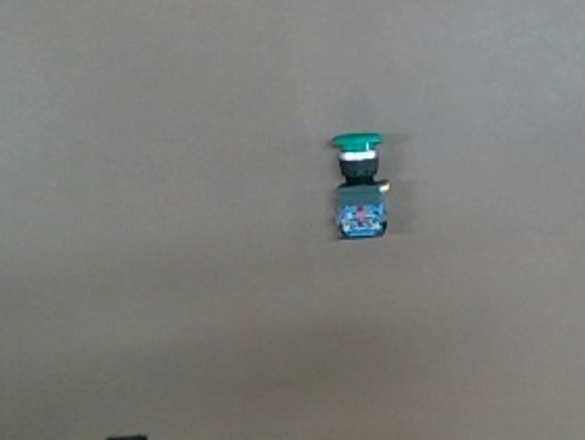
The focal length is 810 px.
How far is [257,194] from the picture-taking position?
2.146 feet

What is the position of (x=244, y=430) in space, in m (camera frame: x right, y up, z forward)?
(-0.036, -0.168, 0.679)

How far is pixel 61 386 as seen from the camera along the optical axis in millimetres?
702

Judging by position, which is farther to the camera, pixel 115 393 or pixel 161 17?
pixel 115 393

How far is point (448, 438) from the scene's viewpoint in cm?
64.9

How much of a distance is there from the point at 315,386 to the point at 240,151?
0.646 ft

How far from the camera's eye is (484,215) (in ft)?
2.04

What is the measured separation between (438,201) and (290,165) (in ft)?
0.39

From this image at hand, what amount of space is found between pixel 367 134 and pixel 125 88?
19.8 centimetres

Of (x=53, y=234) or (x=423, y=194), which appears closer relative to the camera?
(x=423, y=194)

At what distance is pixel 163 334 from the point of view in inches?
26.83

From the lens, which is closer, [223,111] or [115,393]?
[223,111]

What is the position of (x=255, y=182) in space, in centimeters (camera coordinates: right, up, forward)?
(-2.8, 3.0, 65.3)

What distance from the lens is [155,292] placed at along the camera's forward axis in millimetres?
679

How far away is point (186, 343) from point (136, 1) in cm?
27.3

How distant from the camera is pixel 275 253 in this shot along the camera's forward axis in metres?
0.66

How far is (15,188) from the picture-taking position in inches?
27.13

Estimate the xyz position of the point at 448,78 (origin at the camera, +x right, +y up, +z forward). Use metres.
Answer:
(0.121, 0.110, 0.614)

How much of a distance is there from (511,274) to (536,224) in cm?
4.4

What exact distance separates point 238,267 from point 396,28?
227 millimetres

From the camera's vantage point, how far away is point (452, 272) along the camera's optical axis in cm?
63.3
